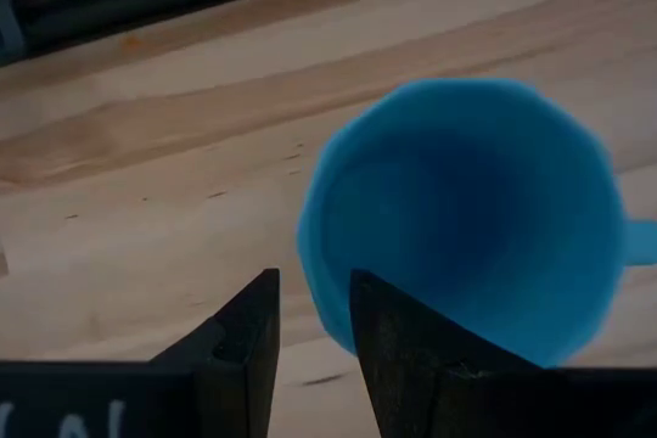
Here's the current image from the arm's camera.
[INFO] the handle at pixel column 646, row 239 relative to gripper: right by 10 cm / up by 1 cm / forward by 2 cm
